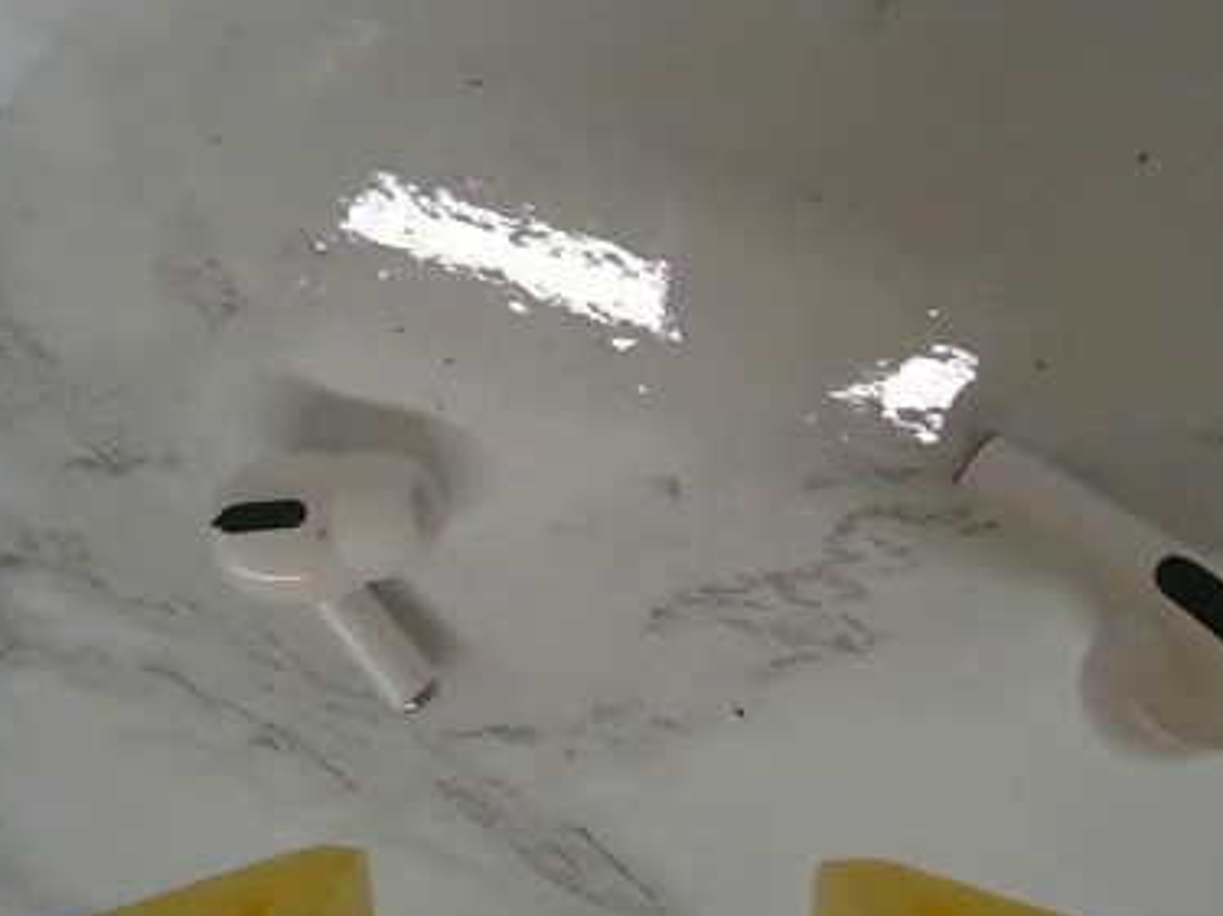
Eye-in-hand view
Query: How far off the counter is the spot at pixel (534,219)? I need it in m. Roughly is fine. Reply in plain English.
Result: It's 0.00 meters up.
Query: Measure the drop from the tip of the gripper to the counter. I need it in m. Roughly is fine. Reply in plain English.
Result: The drop is 0.04 meters.
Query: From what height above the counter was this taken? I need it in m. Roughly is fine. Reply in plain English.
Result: The camera is at 0.10 meters.
